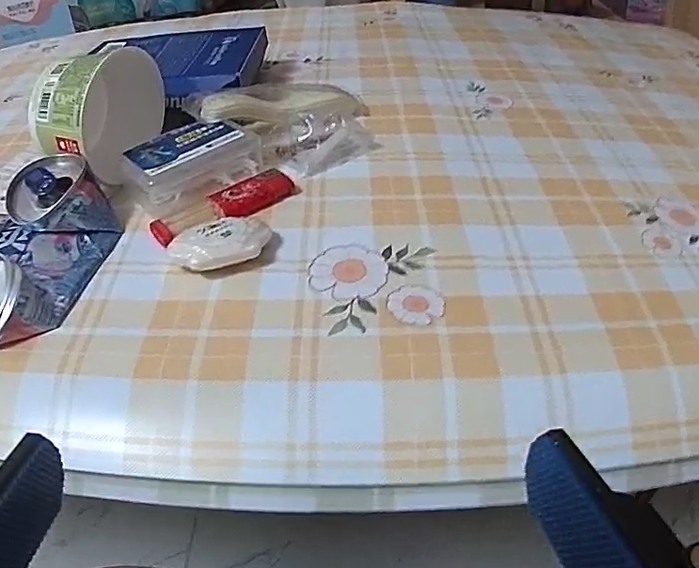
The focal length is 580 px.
| distance from the green paper cup at column 99, row 104 to the red sachet at column 254, row 194 (cm) | 10.6 |
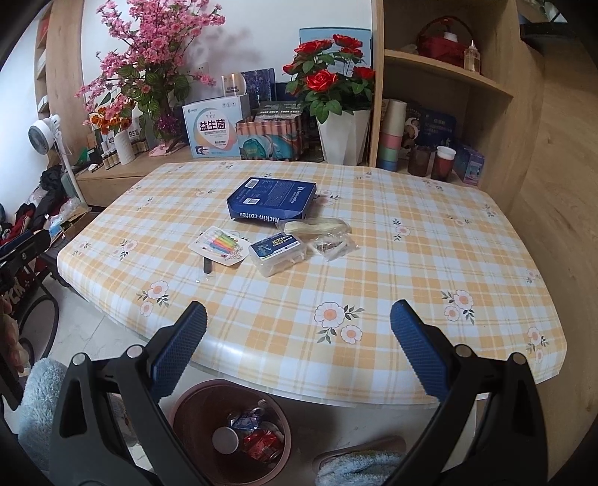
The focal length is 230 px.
| distance from the crumpled pale wrapper at column 313, row 225 to the dark stick at column 207, row 267 (cm) | 18.7 |
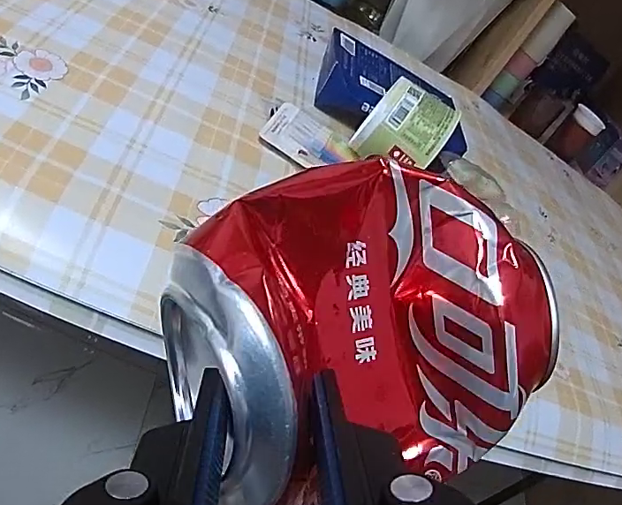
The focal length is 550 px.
| distance from the spot at column 590, row 67 to the spot at column 474, row 244 (cm) | 112.7 |
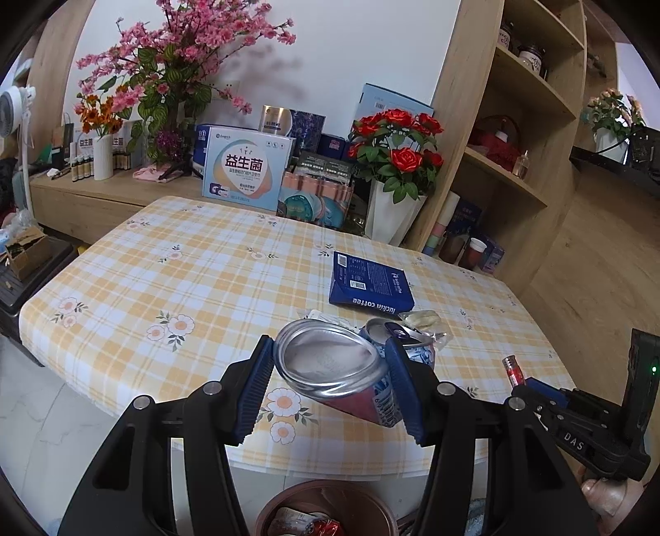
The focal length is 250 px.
| distance from the checked tablecloth at column 198, row 280 to the crushed can at column 334, row 371 (cm) | 35.0 |
